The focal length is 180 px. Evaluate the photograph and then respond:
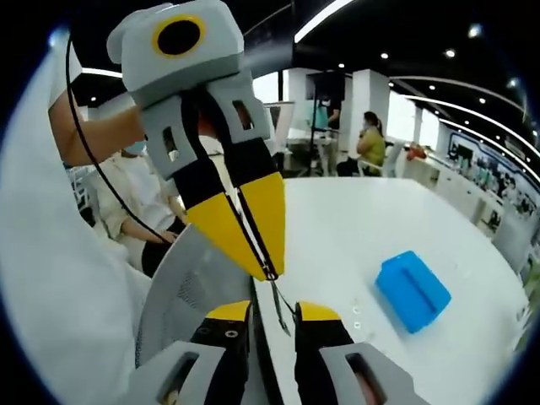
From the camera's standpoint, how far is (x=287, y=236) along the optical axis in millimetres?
459

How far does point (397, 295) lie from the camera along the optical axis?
256 mm

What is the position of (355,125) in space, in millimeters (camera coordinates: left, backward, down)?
(-2093, -3694, -2265)

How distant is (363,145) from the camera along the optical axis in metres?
1.728

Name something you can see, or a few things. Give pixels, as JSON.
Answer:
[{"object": "tweezers", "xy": [278, 305]}]

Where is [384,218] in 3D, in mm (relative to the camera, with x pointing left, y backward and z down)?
(-388, -530, 10)

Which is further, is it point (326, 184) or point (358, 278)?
point (326, 184)

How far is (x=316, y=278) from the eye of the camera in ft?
1.135

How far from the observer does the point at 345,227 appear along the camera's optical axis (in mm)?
494

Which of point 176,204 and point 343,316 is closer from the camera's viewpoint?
point 343,316

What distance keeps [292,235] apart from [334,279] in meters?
0.165

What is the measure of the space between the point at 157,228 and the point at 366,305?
861 millimetres

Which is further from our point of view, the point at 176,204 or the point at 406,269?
the point at 176,204

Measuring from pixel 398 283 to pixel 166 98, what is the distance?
0.469 metres

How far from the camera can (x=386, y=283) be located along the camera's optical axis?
0.944ft

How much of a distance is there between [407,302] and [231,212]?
13.59 inches

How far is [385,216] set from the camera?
1.784 feet

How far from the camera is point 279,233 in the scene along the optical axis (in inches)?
3.45
